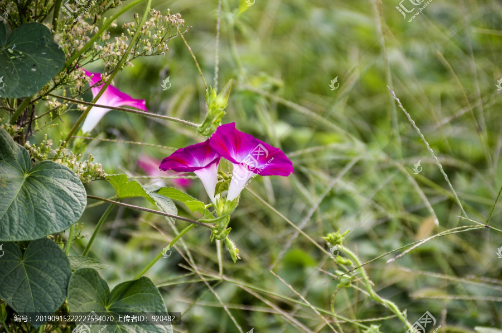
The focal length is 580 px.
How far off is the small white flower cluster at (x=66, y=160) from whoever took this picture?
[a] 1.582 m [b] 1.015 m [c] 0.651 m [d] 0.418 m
d

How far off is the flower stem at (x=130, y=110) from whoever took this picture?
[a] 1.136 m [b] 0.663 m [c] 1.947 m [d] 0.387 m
d

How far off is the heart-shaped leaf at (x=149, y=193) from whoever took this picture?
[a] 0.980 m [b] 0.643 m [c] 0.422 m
c

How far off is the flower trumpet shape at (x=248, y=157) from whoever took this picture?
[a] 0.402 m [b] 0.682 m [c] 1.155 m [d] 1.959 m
a

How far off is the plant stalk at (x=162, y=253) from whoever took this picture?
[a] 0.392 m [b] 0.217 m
a

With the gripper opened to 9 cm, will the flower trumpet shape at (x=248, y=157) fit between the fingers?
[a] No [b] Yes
b

